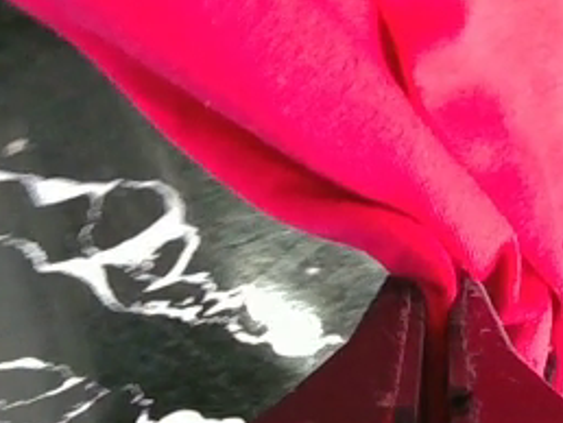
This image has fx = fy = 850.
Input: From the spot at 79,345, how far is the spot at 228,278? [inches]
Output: Roughly 1.2 in.
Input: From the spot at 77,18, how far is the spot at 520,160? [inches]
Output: Roughly 3.2 in.
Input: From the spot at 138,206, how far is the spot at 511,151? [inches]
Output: Roughly 2.7 in.
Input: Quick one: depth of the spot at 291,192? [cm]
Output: Around 14.0 cm.
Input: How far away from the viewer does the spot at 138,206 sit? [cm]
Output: It's about 16.1 cm away.
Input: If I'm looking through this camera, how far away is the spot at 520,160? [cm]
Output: About 15.6 cm.
